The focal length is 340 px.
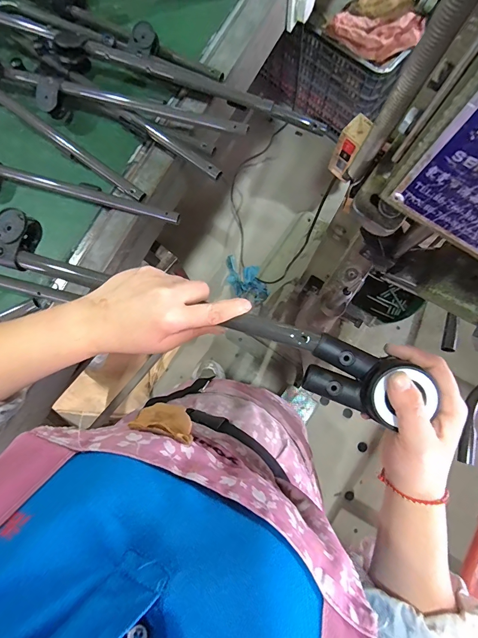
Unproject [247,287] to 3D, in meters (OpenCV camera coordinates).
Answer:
(0.033, -0.124, 1.341)

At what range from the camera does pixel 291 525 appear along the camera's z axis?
0.210 meters

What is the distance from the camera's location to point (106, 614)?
0.500 ft

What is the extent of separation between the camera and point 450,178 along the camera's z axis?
0.128 metres

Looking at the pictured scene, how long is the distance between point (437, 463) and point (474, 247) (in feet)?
0.624

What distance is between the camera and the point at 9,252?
1.164ft

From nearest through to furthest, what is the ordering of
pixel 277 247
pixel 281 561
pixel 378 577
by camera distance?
pixel 281 561 < pixel 378 577 < pixel 277 247

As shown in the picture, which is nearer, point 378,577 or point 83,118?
point 378,577

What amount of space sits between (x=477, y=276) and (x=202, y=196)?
141.4 cm

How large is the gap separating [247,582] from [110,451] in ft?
0.349

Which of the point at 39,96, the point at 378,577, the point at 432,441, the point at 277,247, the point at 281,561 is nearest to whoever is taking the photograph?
the point at 281,561

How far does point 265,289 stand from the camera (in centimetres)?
129.5

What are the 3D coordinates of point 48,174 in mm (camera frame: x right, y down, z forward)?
(-330, -249, 588)

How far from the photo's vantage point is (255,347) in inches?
54.75

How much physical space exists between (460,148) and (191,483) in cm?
21.0

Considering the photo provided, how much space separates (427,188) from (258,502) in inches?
7.66

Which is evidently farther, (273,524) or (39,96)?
(39,96)

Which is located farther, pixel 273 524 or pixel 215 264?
pixel 215 264

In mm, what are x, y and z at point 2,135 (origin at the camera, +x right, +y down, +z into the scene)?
(-442, -344, 635)

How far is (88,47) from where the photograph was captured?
0.569m

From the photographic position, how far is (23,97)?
1.999ft

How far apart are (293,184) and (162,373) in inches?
37.38

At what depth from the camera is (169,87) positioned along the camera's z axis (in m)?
0.613
